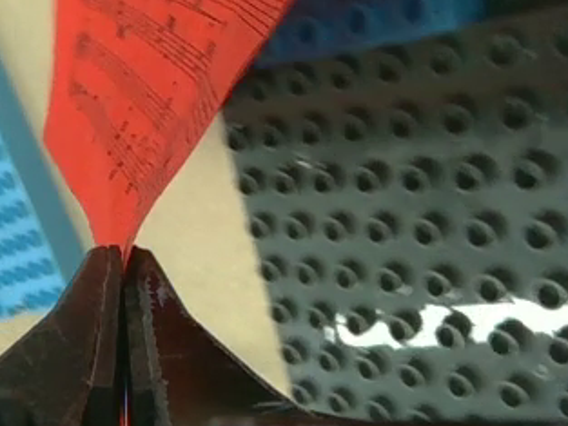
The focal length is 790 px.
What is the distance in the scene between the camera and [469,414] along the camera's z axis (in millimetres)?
251

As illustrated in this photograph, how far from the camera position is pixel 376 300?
0.26 m

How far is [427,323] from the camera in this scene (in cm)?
24.9

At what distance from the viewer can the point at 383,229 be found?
24.5 cm

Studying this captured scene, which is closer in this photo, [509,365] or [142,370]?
[142,370]

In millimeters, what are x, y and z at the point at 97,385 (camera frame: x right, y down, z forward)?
(-20, 18, 81)

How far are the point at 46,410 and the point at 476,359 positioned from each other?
18.8cm

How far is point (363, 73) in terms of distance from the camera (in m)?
0.23

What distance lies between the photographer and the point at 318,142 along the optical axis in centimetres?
24.5

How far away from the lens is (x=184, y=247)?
1.120 ft

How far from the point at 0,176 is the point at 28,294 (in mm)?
69

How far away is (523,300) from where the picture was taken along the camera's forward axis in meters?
0.23

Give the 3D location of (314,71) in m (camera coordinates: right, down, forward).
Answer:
(0.008, -0.042, 0.239)

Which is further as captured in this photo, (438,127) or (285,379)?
(285,379)

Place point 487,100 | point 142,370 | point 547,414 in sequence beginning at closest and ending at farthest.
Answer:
1. point 142,370
2. point 487,100
3. point 547,414

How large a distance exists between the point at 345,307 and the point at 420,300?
0.095 feet

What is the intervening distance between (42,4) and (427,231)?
20.8 cm

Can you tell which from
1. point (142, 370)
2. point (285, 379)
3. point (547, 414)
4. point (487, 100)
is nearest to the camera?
point (142, 370)

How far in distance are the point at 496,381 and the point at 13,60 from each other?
0.867 ft

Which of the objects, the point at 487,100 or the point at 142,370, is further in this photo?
the point at 487,100

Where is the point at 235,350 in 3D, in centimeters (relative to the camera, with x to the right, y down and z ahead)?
(-2.2, 5.9, 34.6)

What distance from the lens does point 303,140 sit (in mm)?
250

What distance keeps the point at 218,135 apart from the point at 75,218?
124mm
